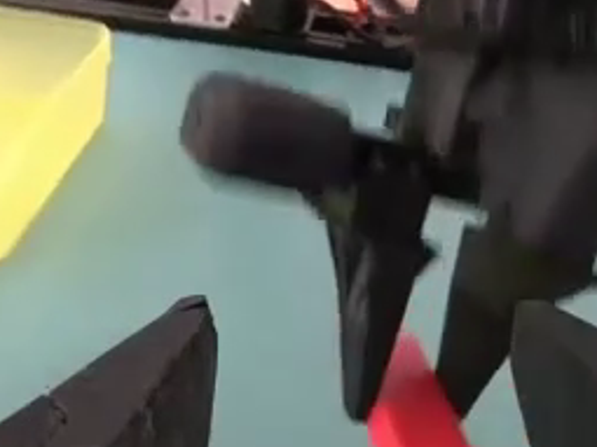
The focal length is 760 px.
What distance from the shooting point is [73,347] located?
1.262 ft

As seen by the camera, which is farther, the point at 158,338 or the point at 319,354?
the point at 319,354

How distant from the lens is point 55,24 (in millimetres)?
516

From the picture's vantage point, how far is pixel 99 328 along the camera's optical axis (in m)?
0.395

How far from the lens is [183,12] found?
64.1cm

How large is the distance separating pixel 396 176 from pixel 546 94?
0.166 ft

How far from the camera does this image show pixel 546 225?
0.185 metres

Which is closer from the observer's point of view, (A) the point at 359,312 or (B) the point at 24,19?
(A) the point at 359,312

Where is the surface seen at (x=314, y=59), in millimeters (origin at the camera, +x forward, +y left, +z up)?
(630, -14, 137)

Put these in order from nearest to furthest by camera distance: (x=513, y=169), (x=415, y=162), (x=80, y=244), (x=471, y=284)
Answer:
(x=513, y=169) < (x=415, y=162) < (x=471, y=284) < (x=80, y=244)

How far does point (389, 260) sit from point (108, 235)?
255mm

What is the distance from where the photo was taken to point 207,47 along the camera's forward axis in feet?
2.067

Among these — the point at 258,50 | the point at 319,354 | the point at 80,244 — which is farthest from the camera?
the point at 258,50

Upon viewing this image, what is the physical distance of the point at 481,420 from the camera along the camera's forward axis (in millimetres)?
374

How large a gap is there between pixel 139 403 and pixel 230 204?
408 mm

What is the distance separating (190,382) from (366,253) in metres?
0.150

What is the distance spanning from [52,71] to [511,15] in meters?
0.397

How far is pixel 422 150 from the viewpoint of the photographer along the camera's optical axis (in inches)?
9.31

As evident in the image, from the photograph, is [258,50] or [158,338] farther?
[258,50]

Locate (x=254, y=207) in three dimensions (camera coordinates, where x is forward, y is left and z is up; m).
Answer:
(0.479, 0.028, 0.011)

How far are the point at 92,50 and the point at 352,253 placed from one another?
0.345 metres

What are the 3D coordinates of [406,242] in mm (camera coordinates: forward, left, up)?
(236, -33, -6)

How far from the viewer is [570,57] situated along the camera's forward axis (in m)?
0.221
